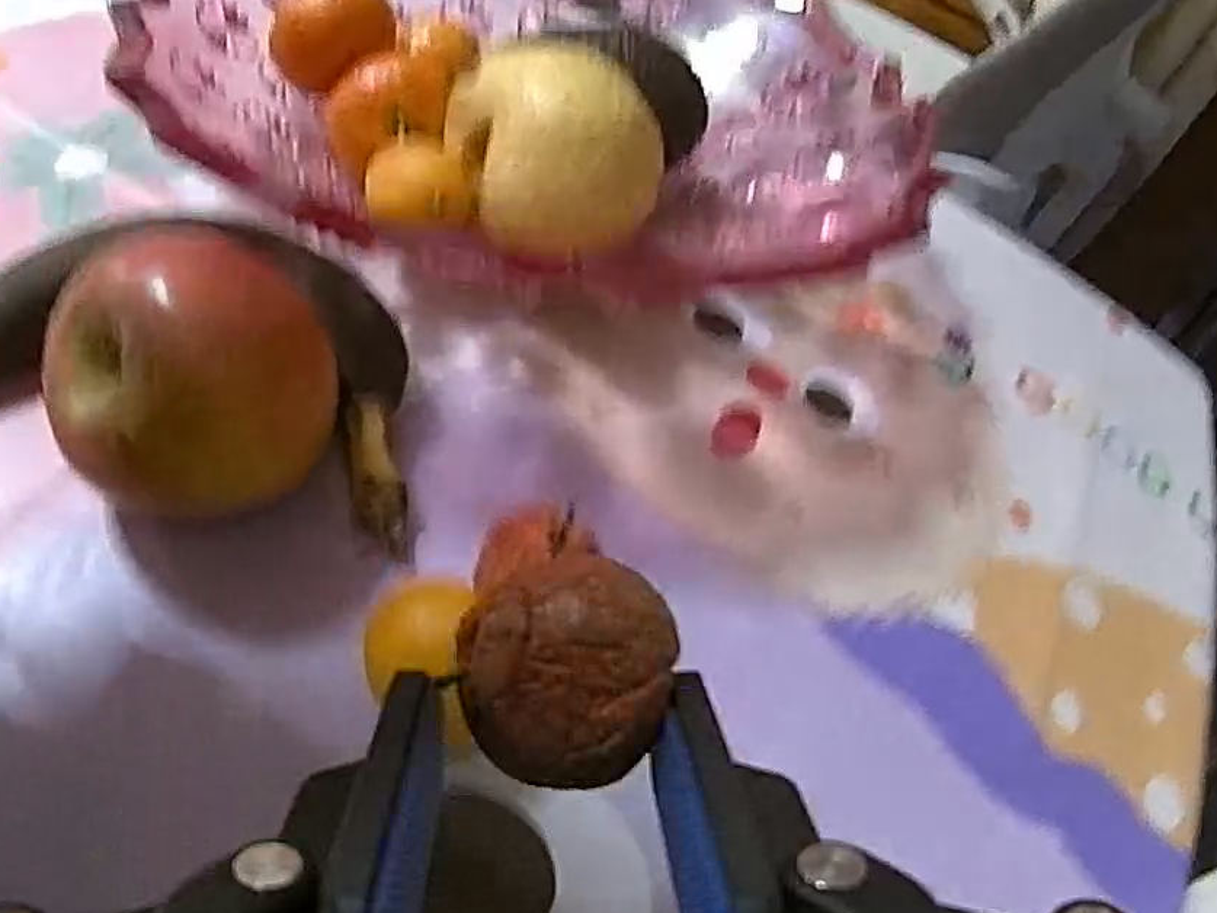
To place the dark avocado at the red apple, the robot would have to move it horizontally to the left in the image.
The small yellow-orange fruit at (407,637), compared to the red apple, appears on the right side in the image.
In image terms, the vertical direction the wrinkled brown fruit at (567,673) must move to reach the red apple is up.
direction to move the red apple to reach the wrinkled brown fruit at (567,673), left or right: right
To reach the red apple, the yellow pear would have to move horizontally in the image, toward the left.
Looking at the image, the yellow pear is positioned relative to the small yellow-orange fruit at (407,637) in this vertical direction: up.
